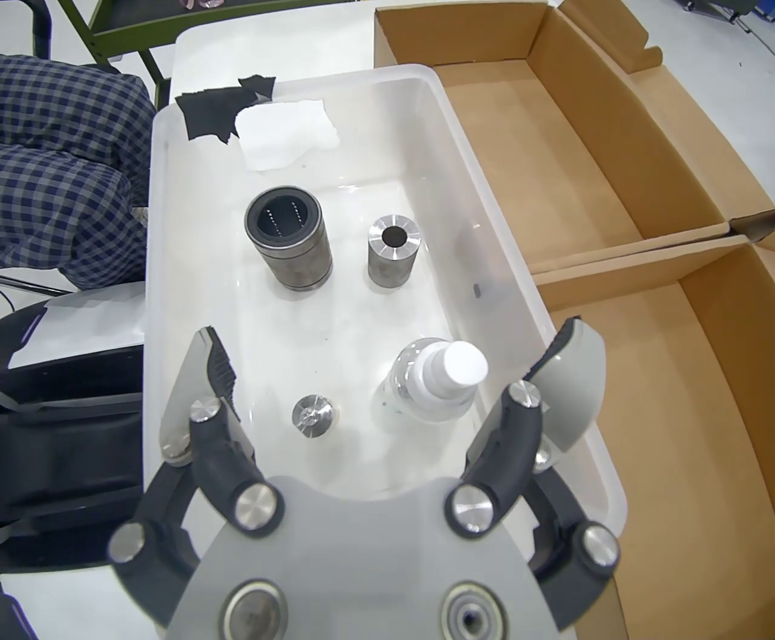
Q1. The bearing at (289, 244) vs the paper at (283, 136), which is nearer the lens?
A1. bearing

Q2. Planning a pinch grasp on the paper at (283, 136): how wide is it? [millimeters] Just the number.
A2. 45

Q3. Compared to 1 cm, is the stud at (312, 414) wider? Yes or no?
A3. Yes

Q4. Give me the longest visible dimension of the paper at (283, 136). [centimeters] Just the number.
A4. 7.1

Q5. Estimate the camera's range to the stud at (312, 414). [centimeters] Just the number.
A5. 17.5

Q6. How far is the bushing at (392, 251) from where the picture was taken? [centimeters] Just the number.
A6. 20.5

